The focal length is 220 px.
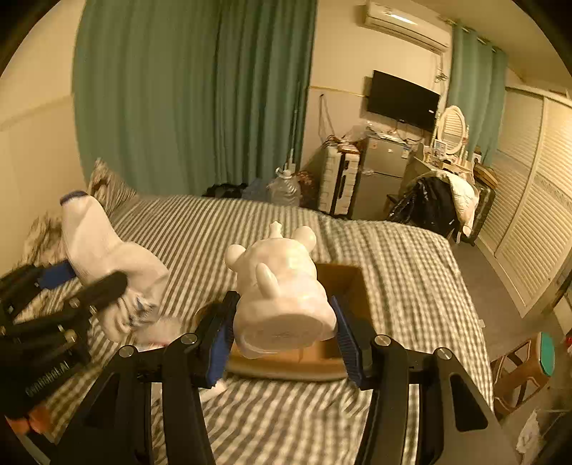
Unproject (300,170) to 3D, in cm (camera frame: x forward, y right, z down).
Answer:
(218.5, 14.8, -71.5)

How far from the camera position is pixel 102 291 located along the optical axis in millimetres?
93

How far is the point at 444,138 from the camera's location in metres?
1.624

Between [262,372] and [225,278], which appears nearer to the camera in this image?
[262,372]

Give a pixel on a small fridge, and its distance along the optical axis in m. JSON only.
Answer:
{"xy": [379, 179], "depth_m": 1.734}

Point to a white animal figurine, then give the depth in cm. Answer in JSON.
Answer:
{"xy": [282, 286], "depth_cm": 9.6}

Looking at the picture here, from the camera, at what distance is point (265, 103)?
1.834 metres

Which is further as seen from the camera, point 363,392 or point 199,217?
point 199,217

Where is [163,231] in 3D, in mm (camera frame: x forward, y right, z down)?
(579, -359, -26)

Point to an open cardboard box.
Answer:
[343,289]

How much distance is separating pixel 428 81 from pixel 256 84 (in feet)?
5.667

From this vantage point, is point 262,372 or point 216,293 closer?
point 262,372

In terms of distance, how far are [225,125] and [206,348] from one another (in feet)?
7.692

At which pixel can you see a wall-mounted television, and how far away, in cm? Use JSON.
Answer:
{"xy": [403, 101], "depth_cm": 154.4}

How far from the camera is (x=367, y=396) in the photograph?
11.06 inches

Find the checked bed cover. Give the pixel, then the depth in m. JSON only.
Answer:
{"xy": [393, 272], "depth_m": 0.520}

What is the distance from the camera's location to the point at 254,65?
1621mm

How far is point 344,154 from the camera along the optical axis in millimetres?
1628

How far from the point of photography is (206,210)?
2.200 ft

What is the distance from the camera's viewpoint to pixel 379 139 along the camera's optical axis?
1.555m

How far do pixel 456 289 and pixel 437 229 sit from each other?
74.8cm

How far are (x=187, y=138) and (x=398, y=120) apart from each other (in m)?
1.907
